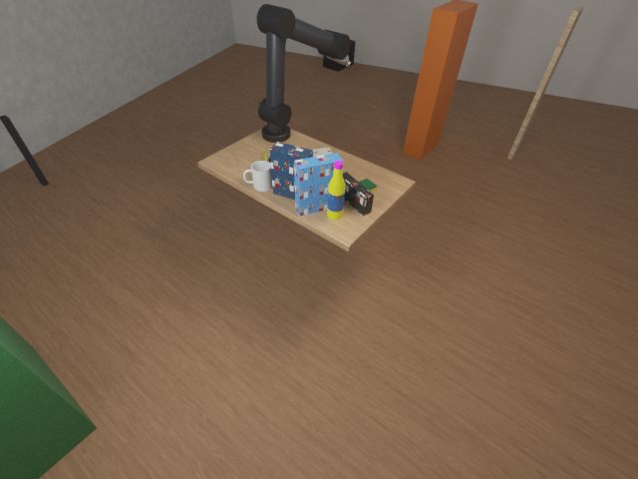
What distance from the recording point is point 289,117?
172.7cm

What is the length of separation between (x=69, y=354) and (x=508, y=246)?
7.658ft

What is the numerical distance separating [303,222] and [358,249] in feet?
2.636

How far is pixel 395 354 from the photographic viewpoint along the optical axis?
1643 millimetres

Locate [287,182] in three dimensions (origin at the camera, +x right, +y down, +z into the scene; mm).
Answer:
(-121, -220, 1398)

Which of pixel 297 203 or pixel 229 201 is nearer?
pixel 297 203

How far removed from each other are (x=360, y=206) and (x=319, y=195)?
6.36 inches

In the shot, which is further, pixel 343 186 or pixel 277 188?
pixel 277 188

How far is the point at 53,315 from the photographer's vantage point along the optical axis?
5.721ft

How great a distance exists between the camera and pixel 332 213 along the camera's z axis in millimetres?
1344

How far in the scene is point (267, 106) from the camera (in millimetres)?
1671

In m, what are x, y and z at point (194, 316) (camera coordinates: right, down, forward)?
(-0.599, 0.373, 1.759)

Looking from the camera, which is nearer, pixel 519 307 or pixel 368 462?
pixel 368 462

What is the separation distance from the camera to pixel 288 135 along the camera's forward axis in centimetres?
176.4

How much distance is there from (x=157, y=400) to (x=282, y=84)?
1.434 meters

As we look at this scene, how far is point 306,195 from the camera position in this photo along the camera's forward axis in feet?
4.330

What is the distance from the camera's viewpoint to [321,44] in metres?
1.613
